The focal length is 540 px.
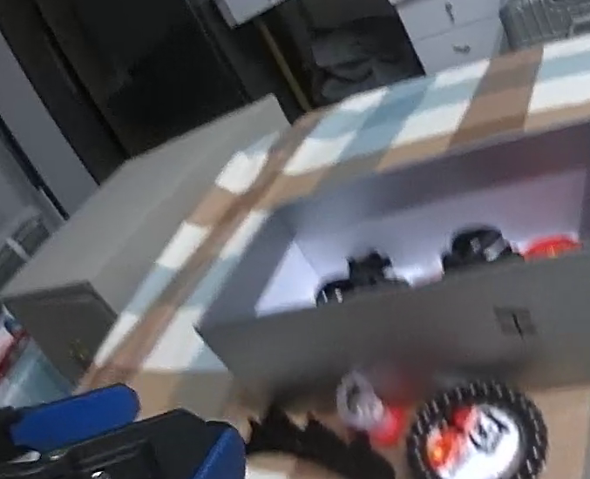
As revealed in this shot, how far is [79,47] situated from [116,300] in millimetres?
2254

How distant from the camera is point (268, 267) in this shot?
289 mm

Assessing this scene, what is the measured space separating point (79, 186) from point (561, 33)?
268.8cm

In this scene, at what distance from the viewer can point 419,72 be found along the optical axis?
6.028ft

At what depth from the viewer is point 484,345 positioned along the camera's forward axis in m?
0.181

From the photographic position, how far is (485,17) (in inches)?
58.47

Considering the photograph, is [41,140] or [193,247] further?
[41,140]

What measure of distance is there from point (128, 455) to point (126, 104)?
250.3 centimetres

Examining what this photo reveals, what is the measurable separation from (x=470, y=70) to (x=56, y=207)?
3.180 meters

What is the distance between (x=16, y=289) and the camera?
0.710m

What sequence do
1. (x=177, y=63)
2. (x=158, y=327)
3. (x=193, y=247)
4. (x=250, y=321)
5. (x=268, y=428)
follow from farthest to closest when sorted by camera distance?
(x=177, y=63) > (x=193, y=247) > (x=158, y=327) > (x=268, y=428) > (x=250, y=321)

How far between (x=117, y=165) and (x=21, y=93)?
78.3 centimetres

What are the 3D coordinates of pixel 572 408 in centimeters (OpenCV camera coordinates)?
(9.9, 6.2, 16.9)

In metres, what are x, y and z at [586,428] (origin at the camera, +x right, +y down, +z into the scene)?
(0.100, 0.066, 0.159)

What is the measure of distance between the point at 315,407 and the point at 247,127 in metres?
0.477

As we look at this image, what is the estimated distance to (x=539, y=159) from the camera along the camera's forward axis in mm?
228

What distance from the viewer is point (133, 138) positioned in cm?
254.5

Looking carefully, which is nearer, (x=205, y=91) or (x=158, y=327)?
(x=158, y=327)

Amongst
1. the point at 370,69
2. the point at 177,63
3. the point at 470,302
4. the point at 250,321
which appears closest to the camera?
the point at 470,302

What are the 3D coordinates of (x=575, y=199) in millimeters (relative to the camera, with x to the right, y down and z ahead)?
(132, -21, 230)

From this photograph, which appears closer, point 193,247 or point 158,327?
point 158,327

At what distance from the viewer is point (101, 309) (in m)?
0.516

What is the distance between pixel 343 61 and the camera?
1.956 metres
